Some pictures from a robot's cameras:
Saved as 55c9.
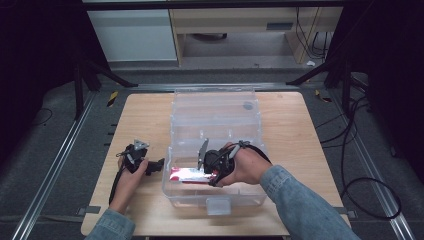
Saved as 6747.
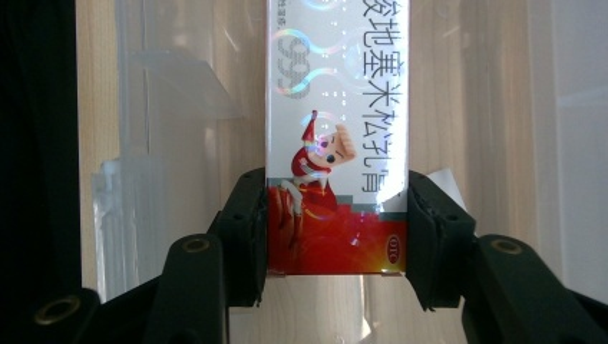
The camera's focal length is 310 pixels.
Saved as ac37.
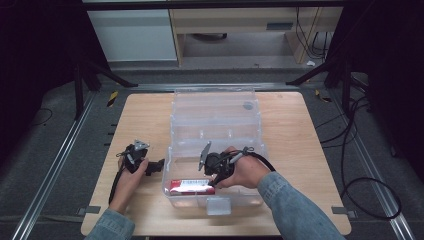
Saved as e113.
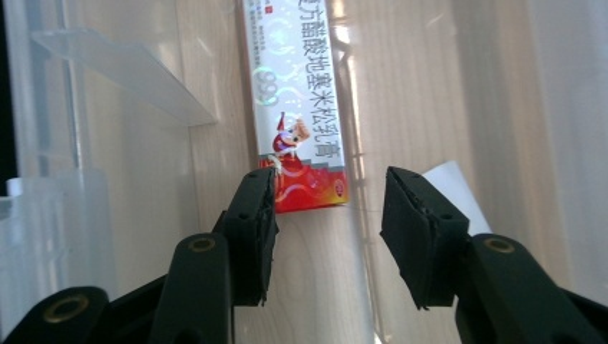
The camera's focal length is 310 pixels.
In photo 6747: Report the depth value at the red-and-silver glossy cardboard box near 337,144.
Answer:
8.7 cm
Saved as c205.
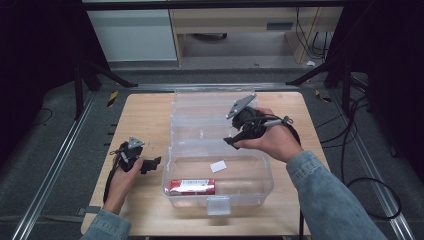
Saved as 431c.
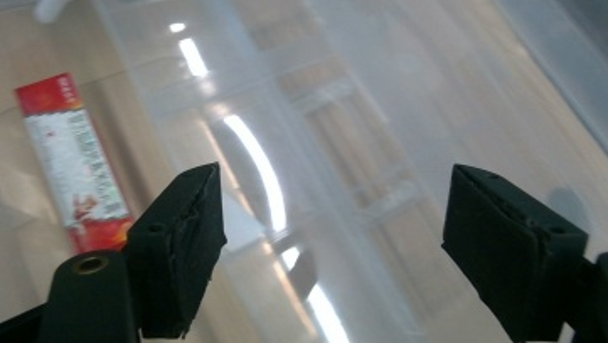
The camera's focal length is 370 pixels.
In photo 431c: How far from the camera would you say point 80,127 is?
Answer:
26.3 cm
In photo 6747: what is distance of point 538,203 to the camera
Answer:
20.4 cm
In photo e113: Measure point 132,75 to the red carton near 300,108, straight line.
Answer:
7.3 cm
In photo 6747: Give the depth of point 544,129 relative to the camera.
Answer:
20.5 cm
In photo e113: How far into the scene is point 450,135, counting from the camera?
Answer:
17.9 cm
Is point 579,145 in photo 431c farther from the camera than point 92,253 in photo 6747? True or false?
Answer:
true
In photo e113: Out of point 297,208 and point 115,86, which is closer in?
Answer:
point 297,208
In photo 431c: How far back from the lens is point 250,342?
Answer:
26.7 cm
